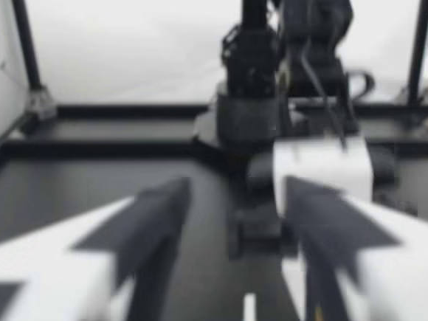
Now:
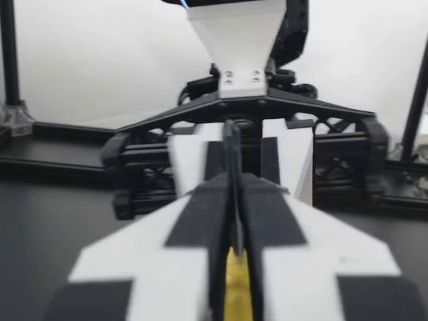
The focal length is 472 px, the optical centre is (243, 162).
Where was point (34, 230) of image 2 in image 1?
[73, 201]
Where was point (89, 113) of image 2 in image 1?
[107, 90]
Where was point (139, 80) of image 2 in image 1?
[150, 53]
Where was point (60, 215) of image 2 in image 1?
[94, 186]
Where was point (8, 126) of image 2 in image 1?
[35, 110]
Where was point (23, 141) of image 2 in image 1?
[50, 122]
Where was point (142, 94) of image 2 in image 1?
[154, 67]
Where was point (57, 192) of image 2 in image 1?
[89, 166]
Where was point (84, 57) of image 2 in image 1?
[96, 37]
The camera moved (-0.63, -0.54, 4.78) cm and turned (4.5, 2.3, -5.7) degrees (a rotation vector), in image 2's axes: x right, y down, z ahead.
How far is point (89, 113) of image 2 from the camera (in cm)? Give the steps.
In image 1: (107, 90)
Lens distortion: small
Corrected for the turn = (107, 90) rotated by (-4.5, -2.3, 5.7) degrees = (94, 113)
Shift in x = 94 - 89 = 5 px, too small to triangulate
Estimated depth: about 92.4 cm
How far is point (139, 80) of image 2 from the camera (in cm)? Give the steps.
In image 1: (150, 53)
Lens distortion: small
Corrected for the turn = (150, 53) rotated by (-4.5, -2.3, 5.7) degrees = (141, 81)
Shift in x = 141 - 139 = 2 px, too small to triangulate
Estimated depth: about 91.9 cm
